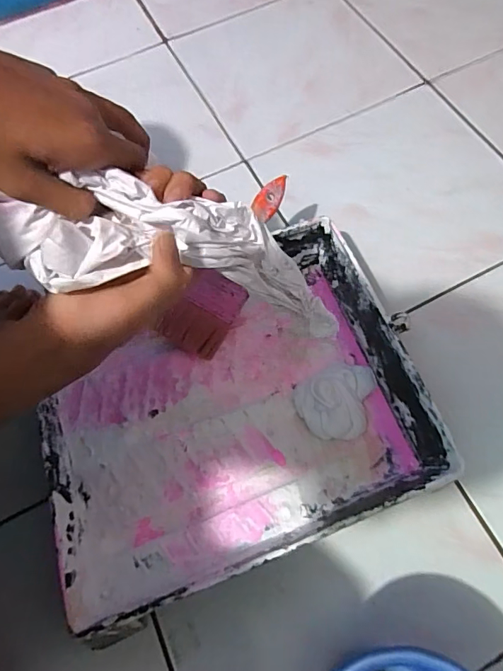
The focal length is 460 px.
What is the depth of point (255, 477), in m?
0.431
